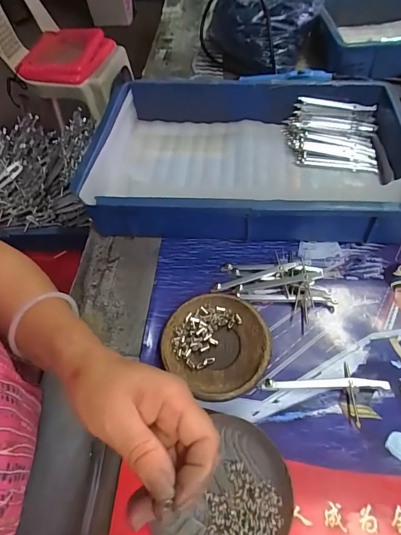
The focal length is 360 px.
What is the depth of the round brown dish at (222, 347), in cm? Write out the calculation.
Edge pixels: (159, 347), (271, 347)
True size ≈ 11.7 cm
Size in the image = 271 − 159 = 112 px
Distance from the camera = focal length × true size / size in the image = 360 × 11.7 / 112 = 37.6 cm
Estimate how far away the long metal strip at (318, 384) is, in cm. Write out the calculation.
Edge pixels: (263, 383), (389, 384)
True size ≈ 12.4 cm
Size in the image = √((389 − 263)² + (384 − 383)²) = 126 px
Distance from the camera = focal length × true size / size in the image = 360 × 12.4 / 126 = 35.4 cm
